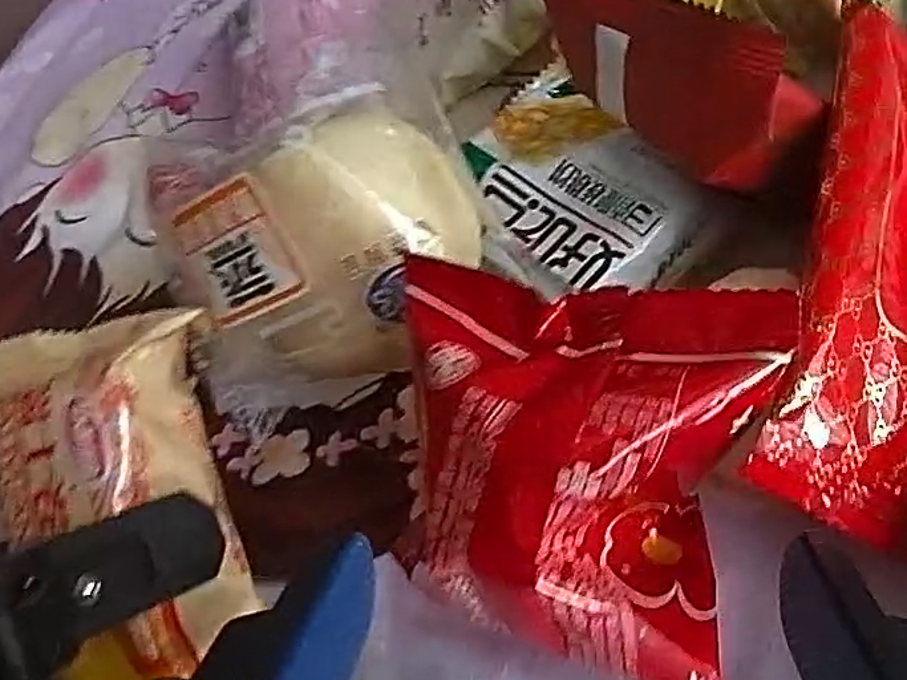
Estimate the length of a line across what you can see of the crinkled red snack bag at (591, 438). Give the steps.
True size: about 6.0 cm
Edges: (574, 659), (603, 290)
Size in the image = sqrt((603 - 574)^2 + (659 - 290)^2) = 370 px
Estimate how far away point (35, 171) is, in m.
0.283
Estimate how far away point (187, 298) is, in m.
0.160
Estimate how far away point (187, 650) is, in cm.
13.9
